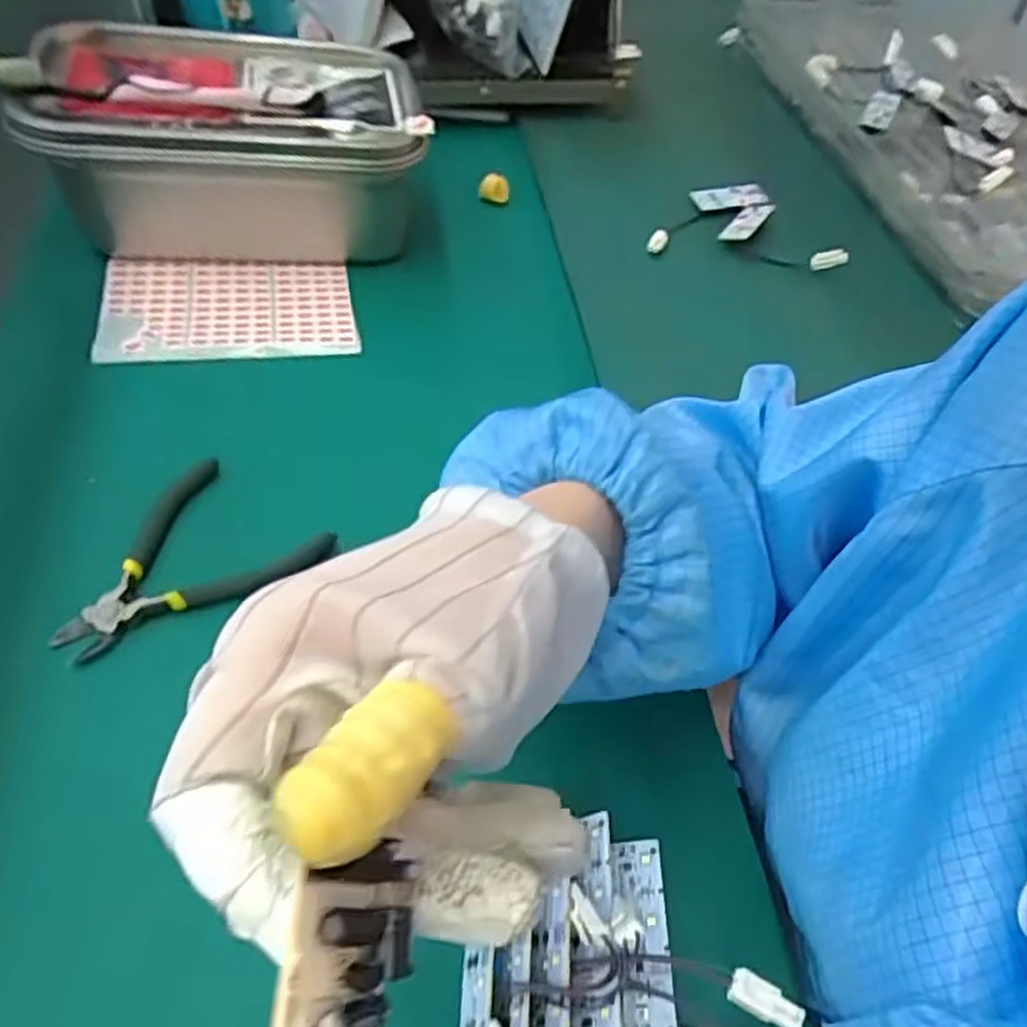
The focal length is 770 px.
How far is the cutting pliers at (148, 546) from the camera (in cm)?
37.6
